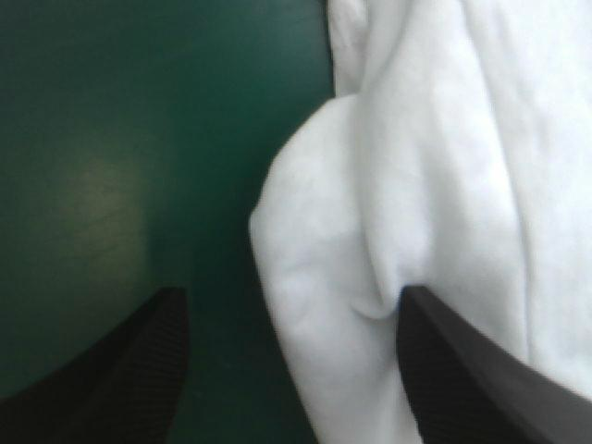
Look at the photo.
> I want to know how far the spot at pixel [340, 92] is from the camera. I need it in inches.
Looks like 4.6 inches.
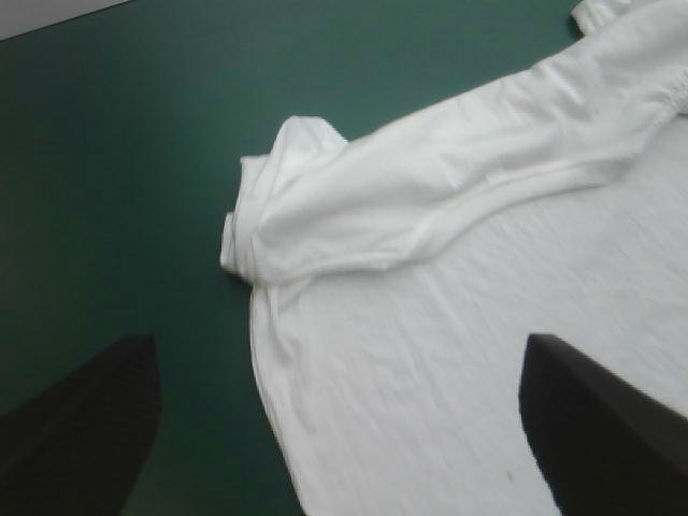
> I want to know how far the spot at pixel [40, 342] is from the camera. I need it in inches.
Looks like 14.4 inches.
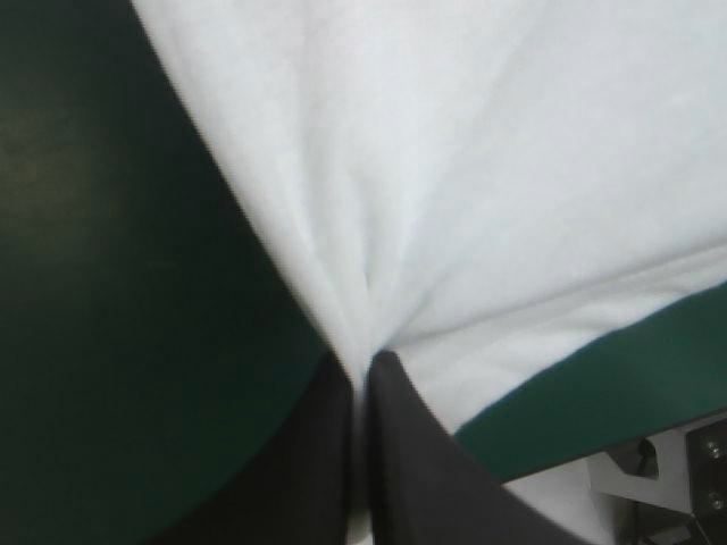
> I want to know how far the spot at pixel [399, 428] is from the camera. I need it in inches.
Looks like 3.4 inches.
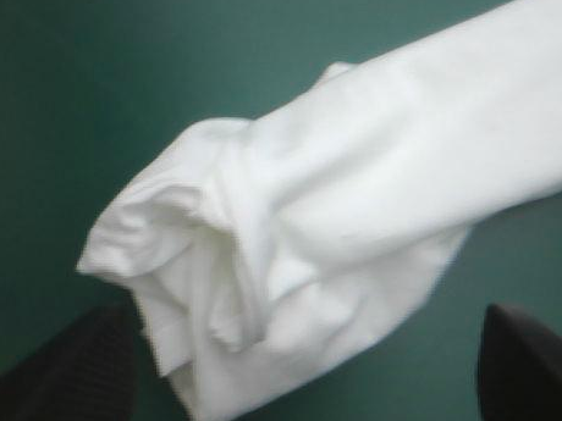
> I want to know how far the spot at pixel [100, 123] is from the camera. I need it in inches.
Looks like 12.1 inches.
